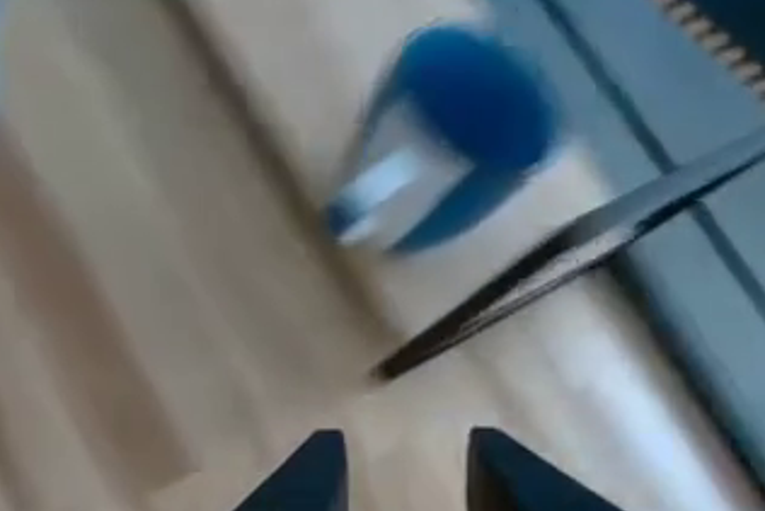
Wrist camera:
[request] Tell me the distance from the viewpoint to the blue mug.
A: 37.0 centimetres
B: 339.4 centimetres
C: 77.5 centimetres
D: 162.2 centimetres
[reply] A
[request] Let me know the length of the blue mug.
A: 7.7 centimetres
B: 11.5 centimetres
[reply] B
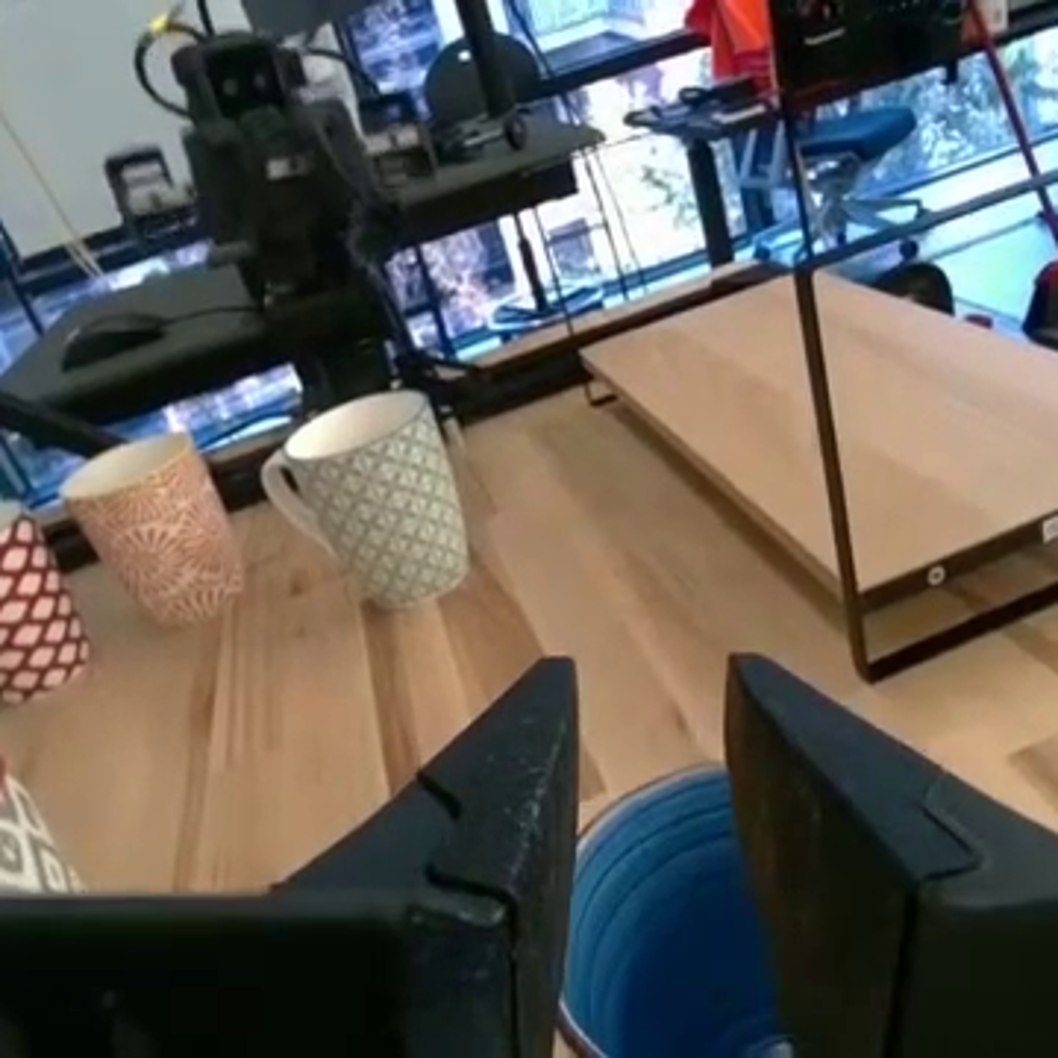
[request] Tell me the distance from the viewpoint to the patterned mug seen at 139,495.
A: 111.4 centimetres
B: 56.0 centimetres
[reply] B
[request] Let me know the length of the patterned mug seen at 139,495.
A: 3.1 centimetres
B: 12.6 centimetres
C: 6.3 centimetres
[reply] B
